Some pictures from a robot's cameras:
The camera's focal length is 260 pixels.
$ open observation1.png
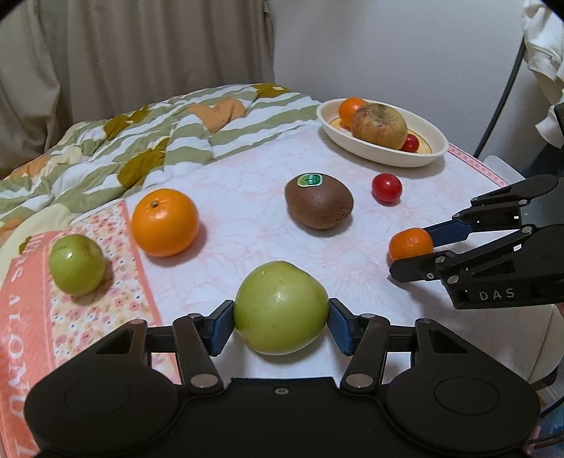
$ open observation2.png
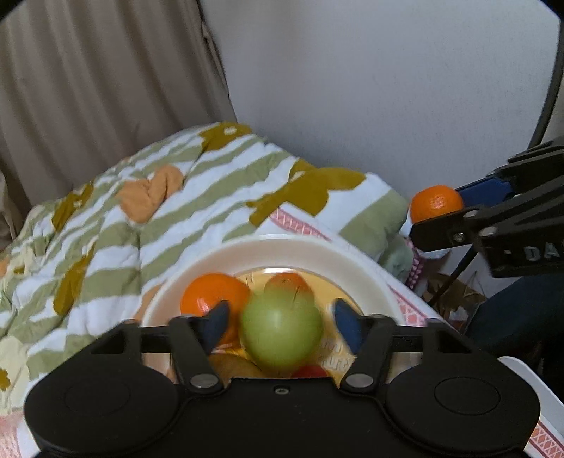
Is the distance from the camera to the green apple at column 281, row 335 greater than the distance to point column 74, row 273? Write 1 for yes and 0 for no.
0
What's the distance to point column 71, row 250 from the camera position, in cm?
About 59.2 cm.
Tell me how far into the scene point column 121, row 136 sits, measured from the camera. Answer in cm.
About 98.1 cm.
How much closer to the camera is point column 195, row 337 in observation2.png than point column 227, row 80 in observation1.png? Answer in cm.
119.1 cm.
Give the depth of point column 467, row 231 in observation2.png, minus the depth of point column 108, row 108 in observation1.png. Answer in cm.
-87.3 cm.
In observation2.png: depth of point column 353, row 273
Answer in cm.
About 20.5 cm.
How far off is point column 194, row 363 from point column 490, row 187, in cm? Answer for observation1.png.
About 42.5 cm.
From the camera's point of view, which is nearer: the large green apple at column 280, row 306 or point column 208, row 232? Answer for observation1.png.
The large green apple at column 280, row 306.
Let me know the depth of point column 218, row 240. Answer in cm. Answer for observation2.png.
About 47.9 cm.
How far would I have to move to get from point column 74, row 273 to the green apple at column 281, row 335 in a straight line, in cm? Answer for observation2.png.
About 63.8 cm.
